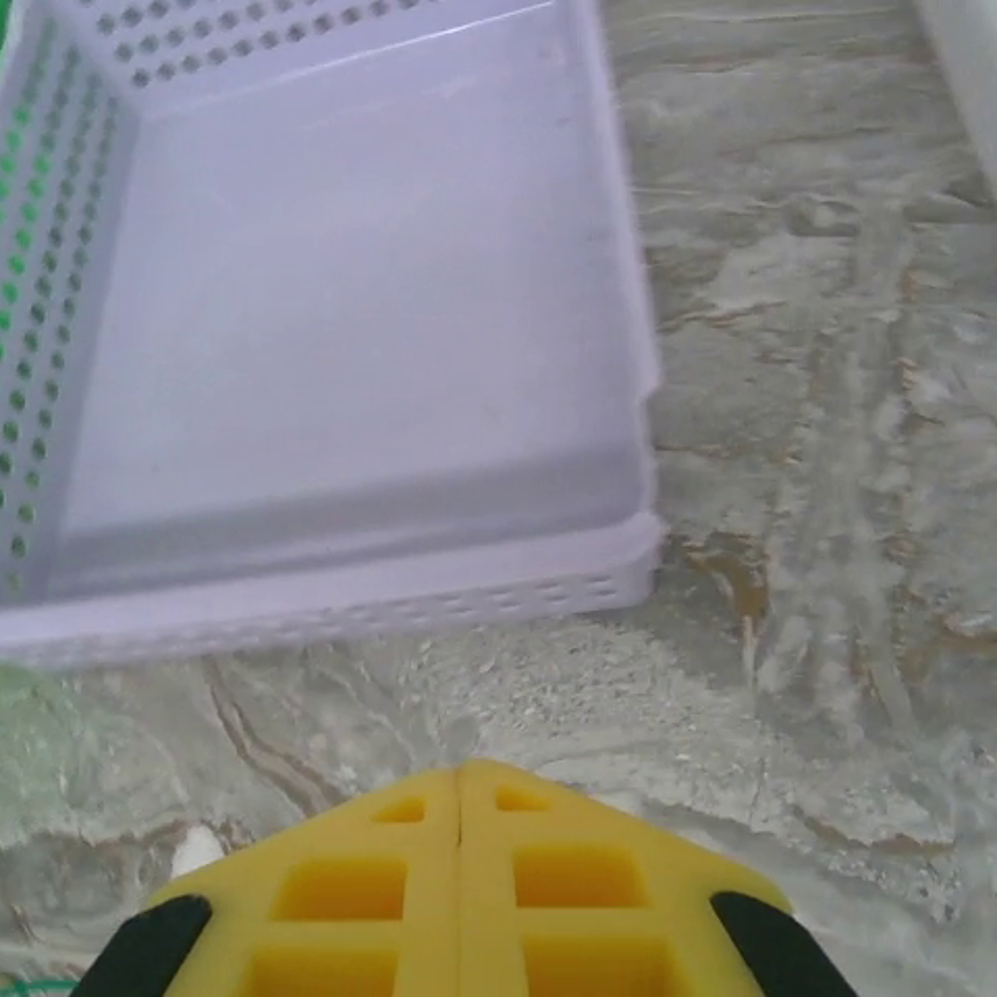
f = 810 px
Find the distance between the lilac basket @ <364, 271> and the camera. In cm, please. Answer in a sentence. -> Relative to the camera, the lilac basket @ <364, 271> sits at a depth of 35.3 cm.
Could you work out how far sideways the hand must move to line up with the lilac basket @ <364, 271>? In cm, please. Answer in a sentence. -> I need to move sideways to line up with the lilac basket @ <364, 271>, and the move is 3.7 cm to the left.
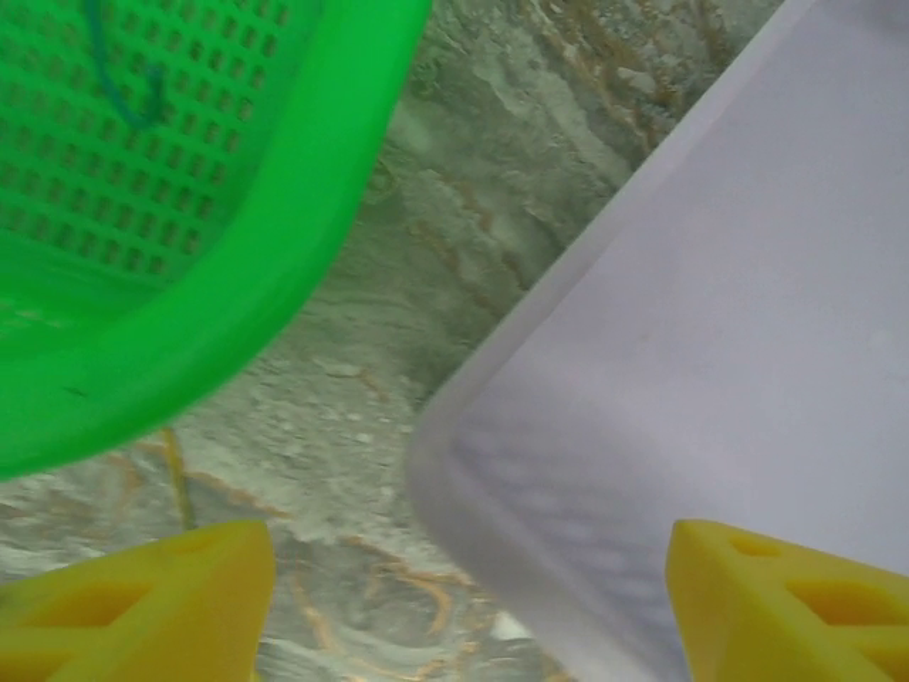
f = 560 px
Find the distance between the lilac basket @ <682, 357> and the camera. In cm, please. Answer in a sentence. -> Relative to the camera, the lilac basket @ <682, 357> sits at a depth of 20.6 cm.
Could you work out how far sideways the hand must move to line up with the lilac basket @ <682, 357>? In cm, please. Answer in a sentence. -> I need to move sideways to line up with the lilac basket @ <682, 357>, and the move is 7.9 cm to the right.
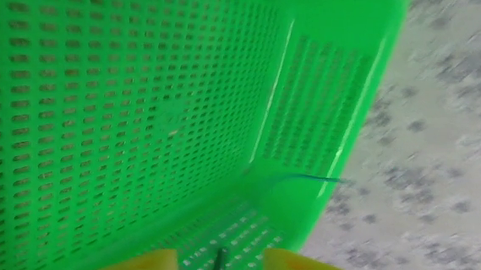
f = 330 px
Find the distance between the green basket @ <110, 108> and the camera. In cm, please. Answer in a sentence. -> Relative to the camera, the green basket @ <110, 108> sits at a depth of 18.3 cm.
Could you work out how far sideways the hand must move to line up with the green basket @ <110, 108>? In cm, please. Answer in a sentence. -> I need to move sideways to line up with the green basket @ <110, 108>, and the move is 6.0 cm to the left.
